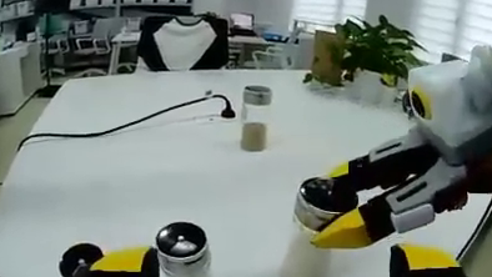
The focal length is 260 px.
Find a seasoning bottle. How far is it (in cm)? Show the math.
Pixel: (256, 111)
Endpoints: (252, 149), (258, 86)
Size in the image = √((258 - 252)² + (149 - 86)²) = 63 px
Actual size ≈ 12.6 cm
Distance = focal length · actual size / size in the image = 260 · 12.6 / 63 = 52.0 cm
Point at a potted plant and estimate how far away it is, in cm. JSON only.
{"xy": [381, 56], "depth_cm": 95.0}
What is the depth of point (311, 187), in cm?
22.6
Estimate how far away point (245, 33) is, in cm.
330.0
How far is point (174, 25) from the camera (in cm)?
117.3
